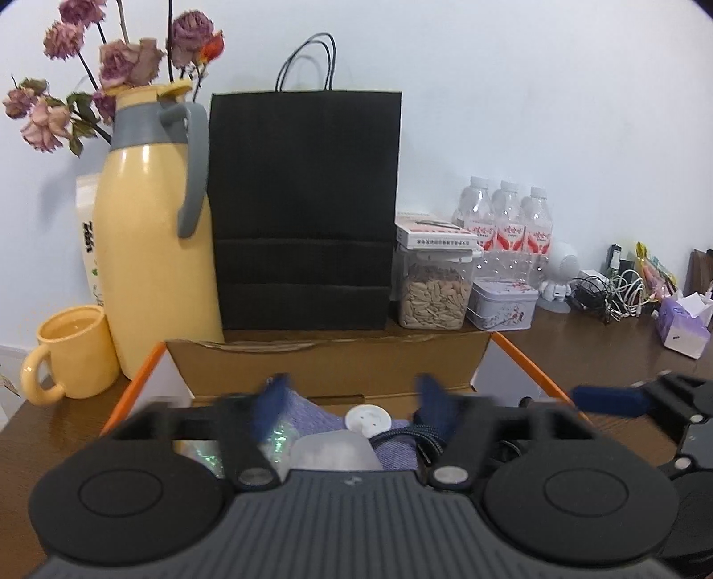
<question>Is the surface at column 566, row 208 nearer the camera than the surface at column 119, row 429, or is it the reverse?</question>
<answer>The surface at column 119, row 429</answer>
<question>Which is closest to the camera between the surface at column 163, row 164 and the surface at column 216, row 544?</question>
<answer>The surface at column 216, row 544</answer>
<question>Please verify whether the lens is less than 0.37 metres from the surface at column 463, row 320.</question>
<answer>Nope</answer>
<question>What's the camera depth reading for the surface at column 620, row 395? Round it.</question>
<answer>Approx. 0.15 metres</answer>
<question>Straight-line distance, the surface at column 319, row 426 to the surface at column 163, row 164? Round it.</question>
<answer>Approx. 0.28 metres</answer>
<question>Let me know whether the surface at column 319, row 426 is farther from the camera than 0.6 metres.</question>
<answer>Nope</answer>
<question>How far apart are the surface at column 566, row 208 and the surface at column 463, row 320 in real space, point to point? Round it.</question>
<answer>Approx. 0.35 metres</answer>
